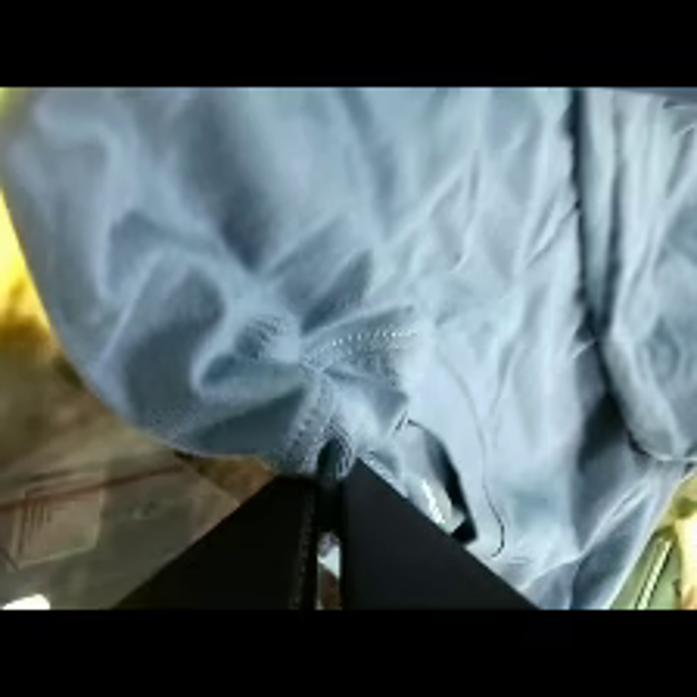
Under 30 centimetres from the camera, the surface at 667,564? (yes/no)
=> no
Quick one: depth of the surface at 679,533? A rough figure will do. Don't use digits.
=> seventy-two centimetres
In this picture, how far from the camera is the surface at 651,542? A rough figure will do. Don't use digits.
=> seventy-three centimetres
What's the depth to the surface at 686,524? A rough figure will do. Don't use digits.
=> seventy-two centimetres
